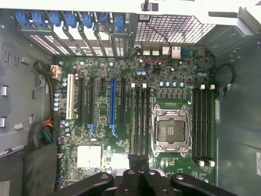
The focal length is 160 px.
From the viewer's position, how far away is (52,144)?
276 millimetres

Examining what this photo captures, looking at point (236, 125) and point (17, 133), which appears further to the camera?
point (236, 125)

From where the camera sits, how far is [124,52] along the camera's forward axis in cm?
29.2

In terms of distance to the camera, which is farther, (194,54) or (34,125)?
(194,54)

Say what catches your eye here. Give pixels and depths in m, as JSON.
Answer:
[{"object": "socket", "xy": [171, 129], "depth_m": 0.321}]

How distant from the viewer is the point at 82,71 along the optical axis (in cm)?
32.4

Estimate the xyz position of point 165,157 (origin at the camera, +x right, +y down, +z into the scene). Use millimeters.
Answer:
(71, 114, 320)

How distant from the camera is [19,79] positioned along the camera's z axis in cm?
22.5

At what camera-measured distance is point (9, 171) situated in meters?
0.185

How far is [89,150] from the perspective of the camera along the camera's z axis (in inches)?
12.13

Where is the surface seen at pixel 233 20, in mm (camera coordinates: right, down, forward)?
(129, -99, 198)

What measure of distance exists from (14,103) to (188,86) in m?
0.301

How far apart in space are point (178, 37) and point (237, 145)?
0.206 meters

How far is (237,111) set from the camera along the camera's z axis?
0.884ft

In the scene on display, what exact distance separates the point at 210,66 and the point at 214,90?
0.051 m

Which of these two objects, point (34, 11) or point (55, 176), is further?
point (55, 176)

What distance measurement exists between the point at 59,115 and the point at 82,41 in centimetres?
15.4

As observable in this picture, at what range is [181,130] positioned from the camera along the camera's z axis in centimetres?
32.2
